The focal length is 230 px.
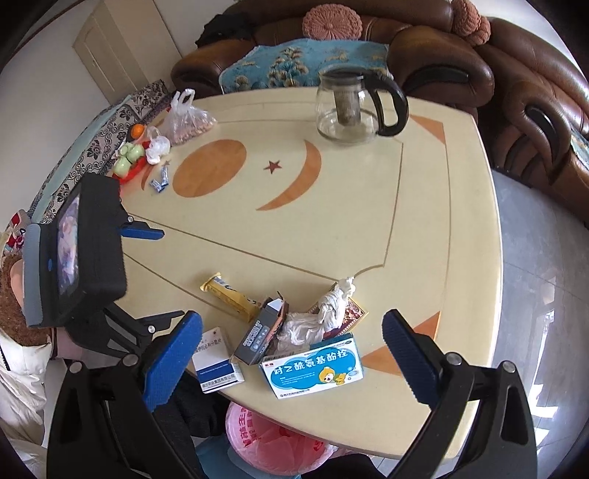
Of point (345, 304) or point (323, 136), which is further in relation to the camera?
point (323, 136)

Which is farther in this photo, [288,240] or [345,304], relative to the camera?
[288,240]

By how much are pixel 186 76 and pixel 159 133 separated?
0.978 metres

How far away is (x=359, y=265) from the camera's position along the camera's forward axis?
31.0 cm

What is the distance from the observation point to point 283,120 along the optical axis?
1.664ft

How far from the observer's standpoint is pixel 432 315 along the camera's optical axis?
25.4 cm

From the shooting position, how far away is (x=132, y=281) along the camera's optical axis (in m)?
0.394

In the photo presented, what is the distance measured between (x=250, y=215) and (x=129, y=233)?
0.223 m

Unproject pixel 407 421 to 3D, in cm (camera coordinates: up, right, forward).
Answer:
(-22.4, 15.0, 20.0)

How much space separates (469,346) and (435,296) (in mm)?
95

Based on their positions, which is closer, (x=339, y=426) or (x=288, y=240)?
(x=339, y=426)

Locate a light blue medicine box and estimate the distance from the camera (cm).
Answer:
(313,370), 23.1 cm

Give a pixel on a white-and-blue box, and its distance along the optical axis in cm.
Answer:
[217, 362], 26.7 cm

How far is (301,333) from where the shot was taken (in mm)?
259

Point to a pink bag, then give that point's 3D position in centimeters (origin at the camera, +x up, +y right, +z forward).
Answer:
(272,442), at (-53.3, -5.3, 45.0)

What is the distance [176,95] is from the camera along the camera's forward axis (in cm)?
57.7

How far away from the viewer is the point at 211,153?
1.678 ft

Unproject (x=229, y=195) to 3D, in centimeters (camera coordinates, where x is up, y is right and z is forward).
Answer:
(10.5, -12.3, 42.6)

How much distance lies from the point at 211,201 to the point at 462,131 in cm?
61.3

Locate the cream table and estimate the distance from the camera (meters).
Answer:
(423, 220), 0.315 meters

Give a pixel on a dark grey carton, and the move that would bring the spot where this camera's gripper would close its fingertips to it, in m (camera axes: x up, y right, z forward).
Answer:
(259,337), offset (-0.066, -0.038, 0.115)

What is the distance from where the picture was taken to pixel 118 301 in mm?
382

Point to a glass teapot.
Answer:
(353,107)
